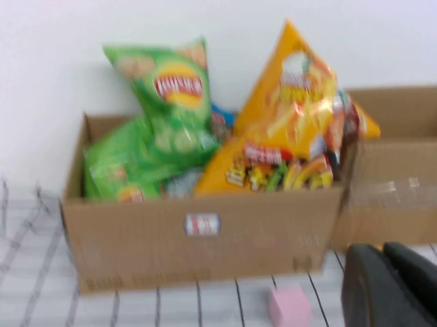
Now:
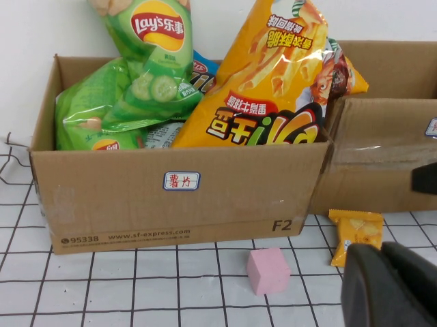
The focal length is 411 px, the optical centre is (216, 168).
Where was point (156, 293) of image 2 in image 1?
out of view
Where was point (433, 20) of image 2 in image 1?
out of view
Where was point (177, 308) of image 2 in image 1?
out of view
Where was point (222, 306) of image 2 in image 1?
out of view
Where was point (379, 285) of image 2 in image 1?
on the gripper
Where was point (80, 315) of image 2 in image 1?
out of view
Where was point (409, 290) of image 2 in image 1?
on the gripper
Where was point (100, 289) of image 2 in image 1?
out of view
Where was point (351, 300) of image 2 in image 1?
on the gripper
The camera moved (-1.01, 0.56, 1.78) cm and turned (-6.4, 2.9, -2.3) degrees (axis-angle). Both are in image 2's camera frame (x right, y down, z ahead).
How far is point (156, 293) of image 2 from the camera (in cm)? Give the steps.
Match in image 1: out of view, so can't triangulate
Depth by eye: about 48.2 cm
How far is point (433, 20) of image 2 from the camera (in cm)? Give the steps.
Match in image 1: out of view, so can't triangulate
Depth by eye: about 65.2 cm
